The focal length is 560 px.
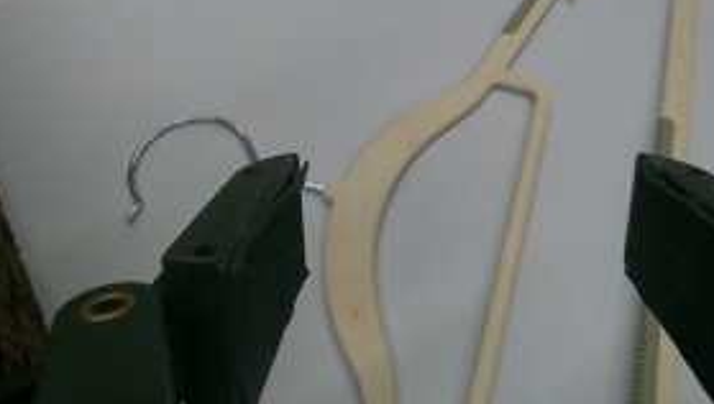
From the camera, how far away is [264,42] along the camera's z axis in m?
0.254

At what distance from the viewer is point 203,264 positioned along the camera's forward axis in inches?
2.78

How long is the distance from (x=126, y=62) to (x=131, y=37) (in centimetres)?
1.6

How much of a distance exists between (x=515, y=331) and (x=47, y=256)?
0.548 feet

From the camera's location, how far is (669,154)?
0.699ft

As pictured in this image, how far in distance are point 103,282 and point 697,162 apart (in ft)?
0.761

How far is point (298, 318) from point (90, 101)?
0.433ft

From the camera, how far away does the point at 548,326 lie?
7.43 inches

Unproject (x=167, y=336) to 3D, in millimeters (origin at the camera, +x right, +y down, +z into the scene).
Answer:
(-22, 15, 68)

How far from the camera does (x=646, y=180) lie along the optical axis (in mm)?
88

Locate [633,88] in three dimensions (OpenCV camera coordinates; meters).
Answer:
(0.123, -0.050, 0.233)

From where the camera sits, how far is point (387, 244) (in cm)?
20.6

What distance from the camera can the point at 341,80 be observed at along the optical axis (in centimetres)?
24.2

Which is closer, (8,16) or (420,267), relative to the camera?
(420,267)

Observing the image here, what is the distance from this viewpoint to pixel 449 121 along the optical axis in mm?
227

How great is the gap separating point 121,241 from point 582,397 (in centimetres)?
16.8

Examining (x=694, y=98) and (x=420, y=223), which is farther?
(x=694, y=98)

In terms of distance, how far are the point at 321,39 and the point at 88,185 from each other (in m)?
0.114

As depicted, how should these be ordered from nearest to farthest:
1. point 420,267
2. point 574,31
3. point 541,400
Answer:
point 541,400, point 420,267, point 574,31

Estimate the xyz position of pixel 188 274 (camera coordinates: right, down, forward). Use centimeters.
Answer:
(-2.1, 0.9, 7.2)

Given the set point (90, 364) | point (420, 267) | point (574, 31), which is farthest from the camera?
point (574, 31)

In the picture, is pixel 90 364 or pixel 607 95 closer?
pixel 90 364

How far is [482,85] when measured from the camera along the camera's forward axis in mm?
234
